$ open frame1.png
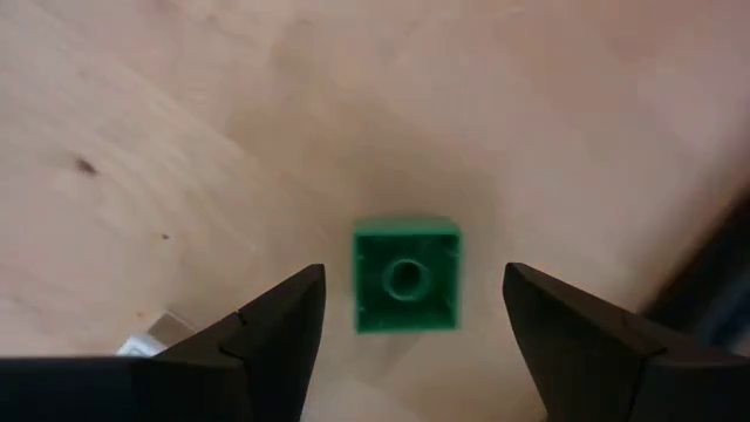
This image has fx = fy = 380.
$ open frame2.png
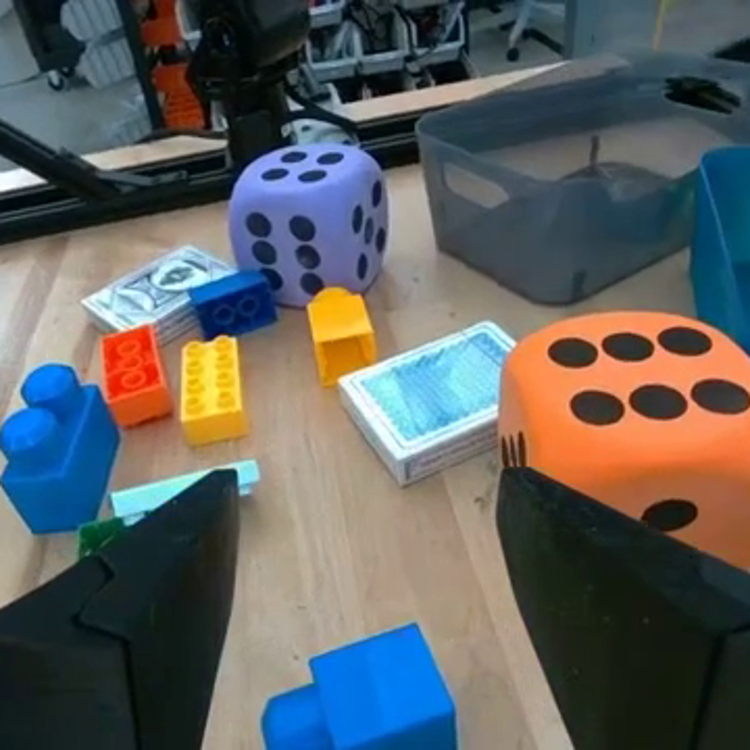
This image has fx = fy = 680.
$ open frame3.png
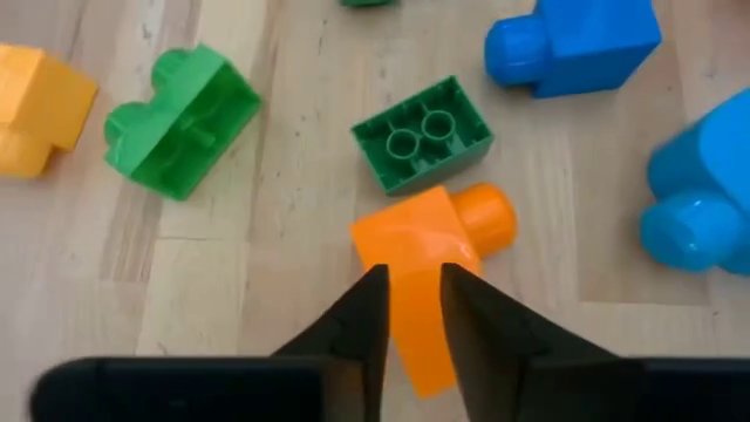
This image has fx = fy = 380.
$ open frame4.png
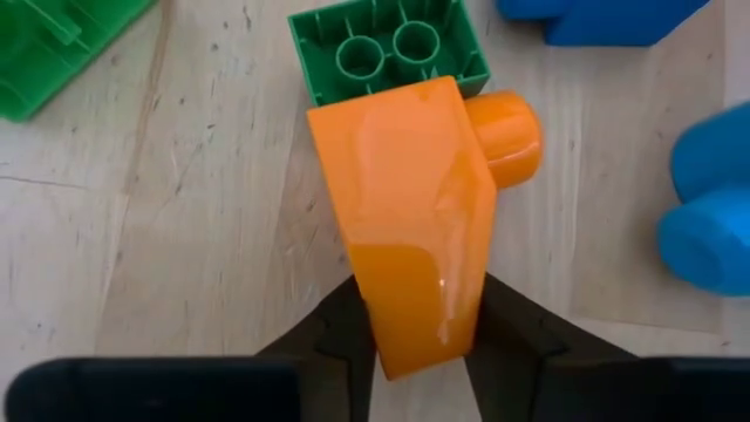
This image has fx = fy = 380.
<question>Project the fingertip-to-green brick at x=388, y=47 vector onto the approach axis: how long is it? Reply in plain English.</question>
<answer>Around 19 mm forward.</answer>
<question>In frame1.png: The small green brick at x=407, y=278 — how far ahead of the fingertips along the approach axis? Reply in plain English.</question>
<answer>Estimated 14 mm.</answer>
